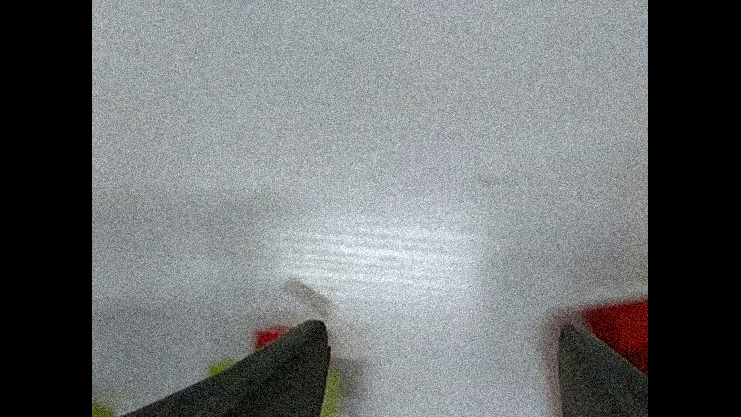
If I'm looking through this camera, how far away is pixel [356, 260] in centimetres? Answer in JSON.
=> {"result_cm": 33.1}
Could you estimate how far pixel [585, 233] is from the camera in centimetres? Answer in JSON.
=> {"result_cm": 29.6}
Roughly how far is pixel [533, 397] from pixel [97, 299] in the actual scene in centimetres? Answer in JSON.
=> {"result_cm": 25.7}
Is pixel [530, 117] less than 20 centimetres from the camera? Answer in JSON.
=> {"result": false}
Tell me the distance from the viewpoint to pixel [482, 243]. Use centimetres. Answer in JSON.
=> {"result_cm": 31.1}
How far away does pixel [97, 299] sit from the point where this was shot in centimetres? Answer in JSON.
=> {"result_cm": 37.5}
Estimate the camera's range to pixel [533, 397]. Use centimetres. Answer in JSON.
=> {"result_cm": 30.1}
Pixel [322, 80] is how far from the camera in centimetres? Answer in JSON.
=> {"result_cm": 34.0}
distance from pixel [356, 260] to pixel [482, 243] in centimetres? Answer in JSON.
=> {"result_cm": 6.9}
